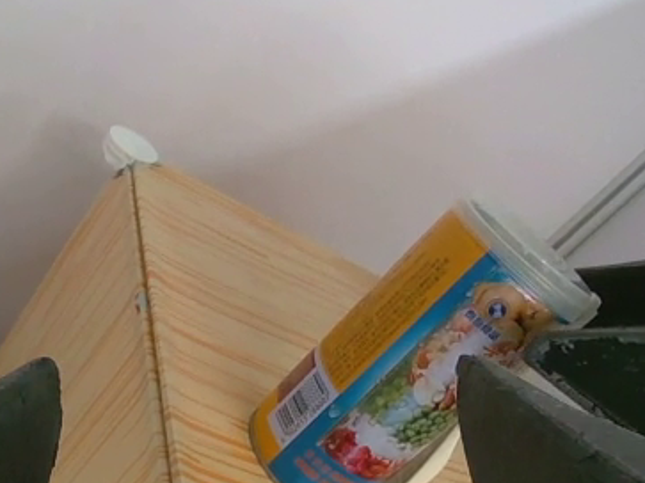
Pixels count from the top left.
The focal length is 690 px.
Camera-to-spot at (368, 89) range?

639 millimetres

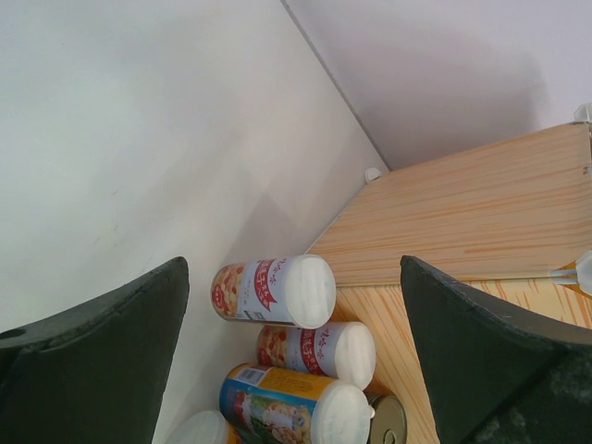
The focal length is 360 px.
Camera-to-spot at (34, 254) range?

282 millimetres

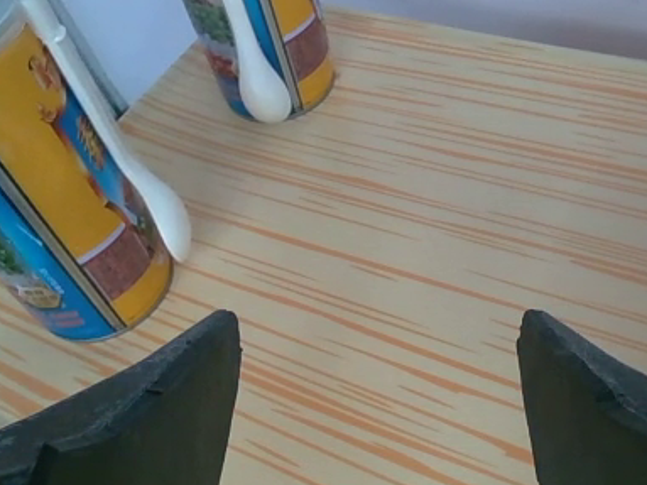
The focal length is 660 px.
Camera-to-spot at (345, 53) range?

384 millimetres

